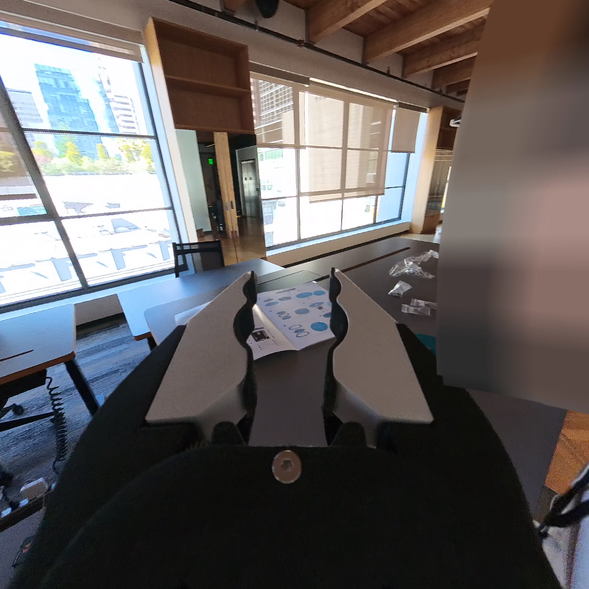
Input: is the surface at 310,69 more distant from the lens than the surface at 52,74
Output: yes
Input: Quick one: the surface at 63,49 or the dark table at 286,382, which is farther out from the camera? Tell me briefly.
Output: The surface at 63,49.
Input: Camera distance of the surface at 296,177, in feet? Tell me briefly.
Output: About 14 ft.
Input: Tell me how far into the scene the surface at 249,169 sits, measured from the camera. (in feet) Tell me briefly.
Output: Maybe 10 ft.
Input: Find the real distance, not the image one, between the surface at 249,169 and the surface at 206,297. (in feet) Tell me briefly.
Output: Just about 10 ft.
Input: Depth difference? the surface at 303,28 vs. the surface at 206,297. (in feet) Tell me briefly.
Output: Roughly 8 ft.
